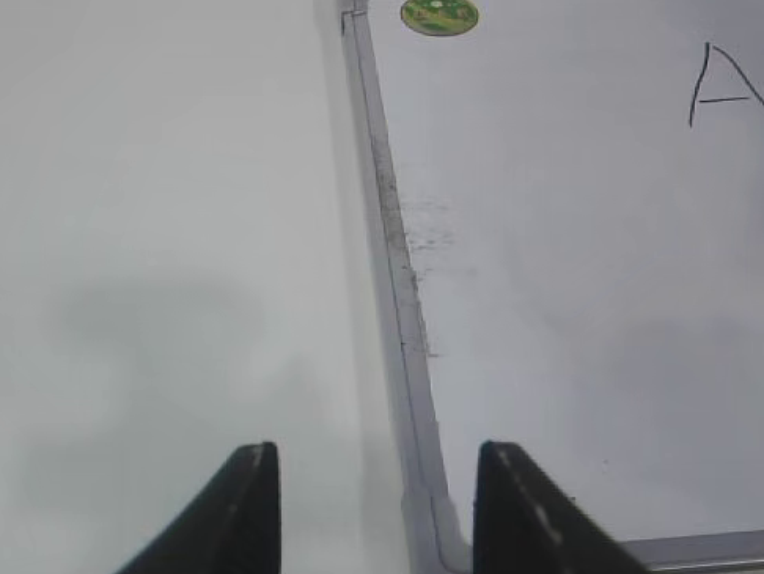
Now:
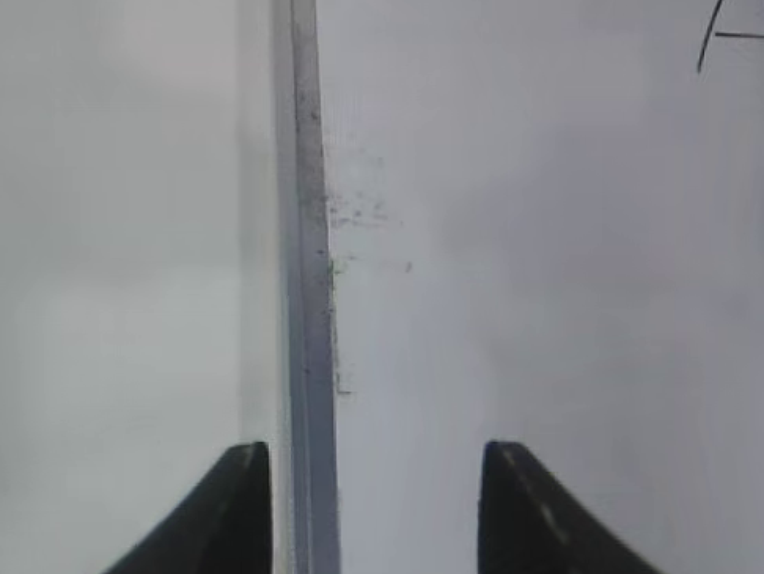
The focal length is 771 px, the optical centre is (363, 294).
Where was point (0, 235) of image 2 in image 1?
[181, 283]
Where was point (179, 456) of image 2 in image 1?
[314, 411]
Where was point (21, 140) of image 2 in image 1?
[192, 227]
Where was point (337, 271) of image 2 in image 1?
[419, 278]
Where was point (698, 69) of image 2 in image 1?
[690, 124]
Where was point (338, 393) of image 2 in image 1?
[429, 356]
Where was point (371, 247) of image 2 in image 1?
[443, 261]
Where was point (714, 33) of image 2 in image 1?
[698, 101]
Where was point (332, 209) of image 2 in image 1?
[411, 241]
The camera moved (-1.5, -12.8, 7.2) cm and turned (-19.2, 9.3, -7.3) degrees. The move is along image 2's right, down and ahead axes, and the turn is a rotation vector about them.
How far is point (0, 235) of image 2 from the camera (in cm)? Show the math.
Match in image 1: (181, 283)
Lens distortion: small
With the camera's turn undone = (181, 283) rotated by (19.2, -9.3, 7.3) degrees = (44, -31)
Disparity in y = -31 - 235 = -266 px
Pixels from centre = -31 - 294 = -325 px
Depth = (focal length × move down - pixels from centre × move ahead) / disparity = (771 × (-12.8) - (-325) × 7.2) / (-266) = (-9868.8 - (-2340)) / (-266) = -7528.8 / (-266) = 28.3 cm
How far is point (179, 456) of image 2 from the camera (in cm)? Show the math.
Match in image 1: (314, 411)
Lens distortion: small
With the camera's turn undone = (314, 411) rotated by (19.2, -9.3, 7.3) degrees = (186, 134)
Disparity in y = 134 - 456 = -322 px
Pixels from centre = 134 - 294 = -160 px
Depth = (focal length × move down - pixels from centre × move ahead) / disparity = (771 × (-12.8) - (-160) × 7.2) / (-322) = (-9868.8 - (-1152)) / (-322) = -8716.8 / (-322) = 27.1 cm
